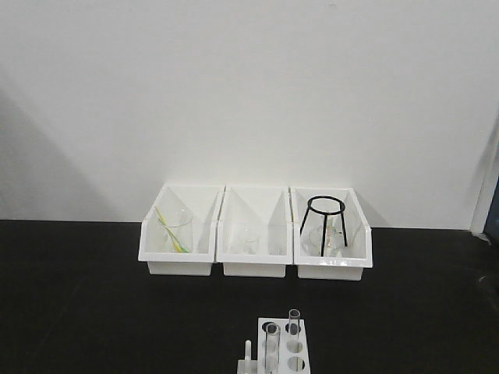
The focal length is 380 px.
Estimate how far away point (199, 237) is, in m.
0.943
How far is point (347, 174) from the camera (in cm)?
93.1
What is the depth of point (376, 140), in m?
0.900
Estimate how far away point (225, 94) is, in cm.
87.1
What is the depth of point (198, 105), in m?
0.883
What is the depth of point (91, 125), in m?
0.918
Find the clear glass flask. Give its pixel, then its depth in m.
(334, 236), 0.861 m
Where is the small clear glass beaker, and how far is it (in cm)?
(249, 238), 92.6 cm
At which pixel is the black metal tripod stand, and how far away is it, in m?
(342, 204), 0.938 m
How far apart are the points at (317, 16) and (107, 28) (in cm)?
44.9
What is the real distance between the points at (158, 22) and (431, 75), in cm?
60.1
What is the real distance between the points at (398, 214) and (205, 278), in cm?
52.3
